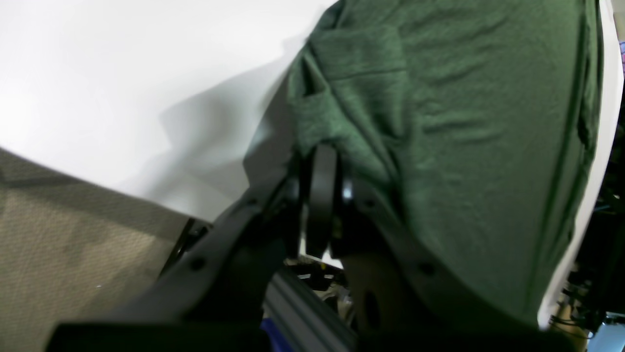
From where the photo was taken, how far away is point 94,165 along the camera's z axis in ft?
0.355

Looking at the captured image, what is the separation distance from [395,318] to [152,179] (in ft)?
0.376

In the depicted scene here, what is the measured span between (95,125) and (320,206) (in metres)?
0.096

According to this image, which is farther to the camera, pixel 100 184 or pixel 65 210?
pixel 65 210

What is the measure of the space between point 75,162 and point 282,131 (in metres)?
0.092

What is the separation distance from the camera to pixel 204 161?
13.1cm

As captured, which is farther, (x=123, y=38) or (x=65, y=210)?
(x=65, y=210)

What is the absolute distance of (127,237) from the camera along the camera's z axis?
2.360 ft

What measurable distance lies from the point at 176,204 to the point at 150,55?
0.066 meters

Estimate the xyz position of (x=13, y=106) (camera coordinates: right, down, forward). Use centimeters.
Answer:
(-10.8, -2.6, 9.2)

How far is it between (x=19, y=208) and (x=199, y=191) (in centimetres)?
77.1

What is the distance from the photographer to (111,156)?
0.110 m

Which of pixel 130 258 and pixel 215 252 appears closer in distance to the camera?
pixel 215 252

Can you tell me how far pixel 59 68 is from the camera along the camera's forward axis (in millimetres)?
96

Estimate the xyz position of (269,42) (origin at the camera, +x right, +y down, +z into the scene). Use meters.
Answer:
(-0.024, -0.069, 0.134)

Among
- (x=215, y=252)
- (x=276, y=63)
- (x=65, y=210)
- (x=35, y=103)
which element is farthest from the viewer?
(x=65, y=210)

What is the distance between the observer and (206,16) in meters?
0.118

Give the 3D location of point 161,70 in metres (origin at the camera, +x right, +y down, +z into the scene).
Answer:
(-0.067, -0.047, 0.113)

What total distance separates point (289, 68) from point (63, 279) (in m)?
0.875

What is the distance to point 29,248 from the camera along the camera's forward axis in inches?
24.08

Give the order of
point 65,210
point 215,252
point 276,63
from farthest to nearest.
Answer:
point 65,210, point 276,63, point 215,252

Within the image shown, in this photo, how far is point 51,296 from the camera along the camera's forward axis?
65.3 cm

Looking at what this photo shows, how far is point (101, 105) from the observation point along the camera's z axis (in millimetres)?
105
